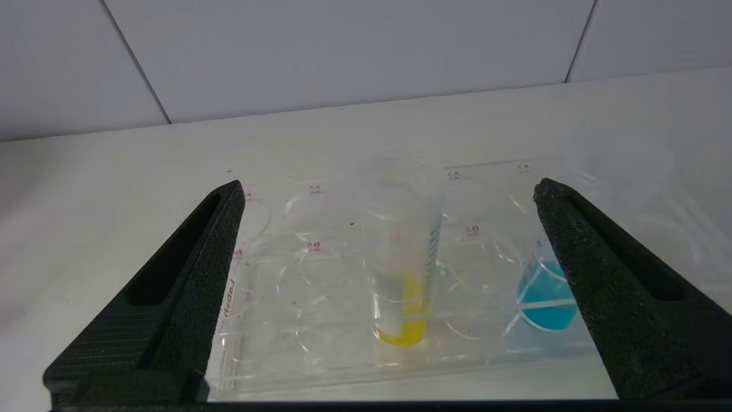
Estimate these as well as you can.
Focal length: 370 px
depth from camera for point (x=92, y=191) 31.3 cm or so.
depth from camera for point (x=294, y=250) 25.7 cm or so.
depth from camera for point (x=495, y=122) 33.7 cm or so.
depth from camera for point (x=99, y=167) 33.3 cm or so.
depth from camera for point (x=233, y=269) 25.0 cm or so.
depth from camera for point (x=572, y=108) 34.2 cm or so.
